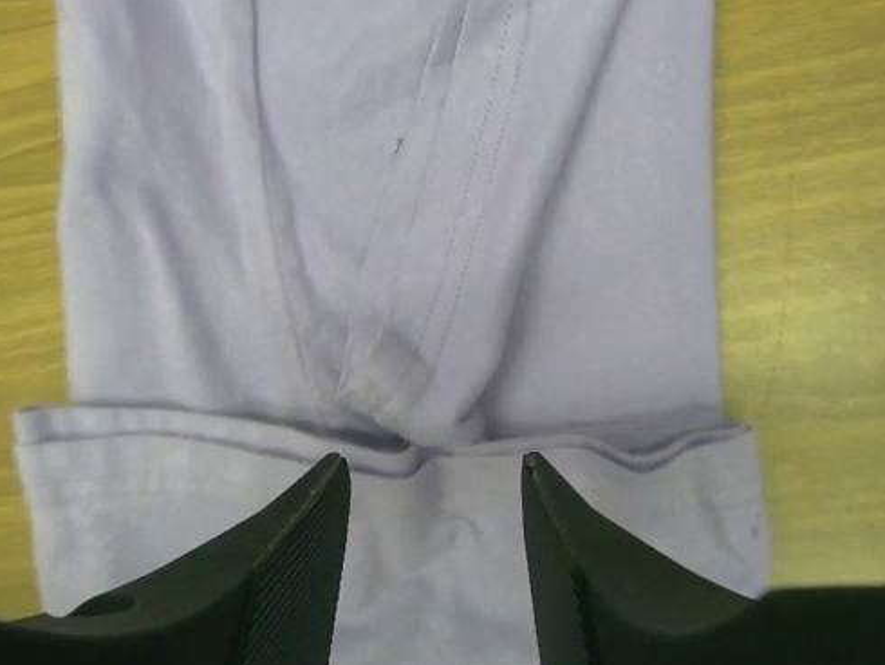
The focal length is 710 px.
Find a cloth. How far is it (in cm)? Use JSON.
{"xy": [385, 217], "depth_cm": 23.5}
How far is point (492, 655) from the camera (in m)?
0.235
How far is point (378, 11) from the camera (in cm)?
23.2
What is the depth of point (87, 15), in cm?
23.6
